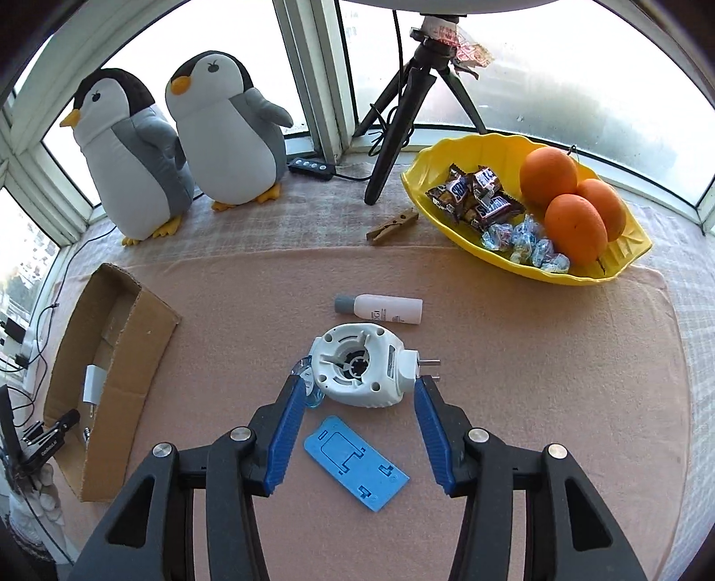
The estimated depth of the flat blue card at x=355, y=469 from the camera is 17.9 cm.
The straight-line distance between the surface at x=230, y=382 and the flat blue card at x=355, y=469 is 13.3 cm.
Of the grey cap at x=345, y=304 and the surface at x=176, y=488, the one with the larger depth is the grey cap at x=345, y=304.
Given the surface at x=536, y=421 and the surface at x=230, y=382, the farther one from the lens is the surface at x=230, y=382.
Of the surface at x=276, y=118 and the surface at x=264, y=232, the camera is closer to the surface at x=276, y=118.
